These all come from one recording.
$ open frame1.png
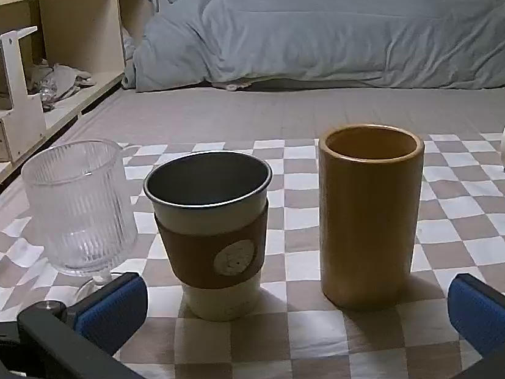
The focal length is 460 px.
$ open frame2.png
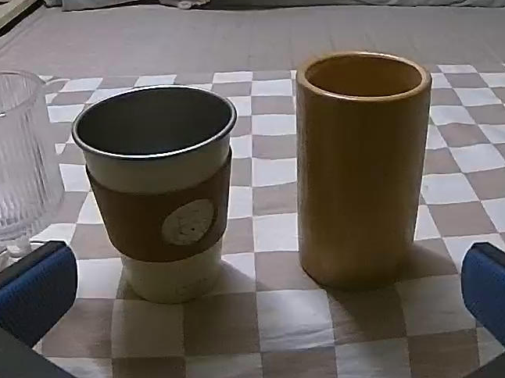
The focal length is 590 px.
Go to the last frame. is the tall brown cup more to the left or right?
right
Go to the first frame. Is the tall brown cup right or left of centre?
right
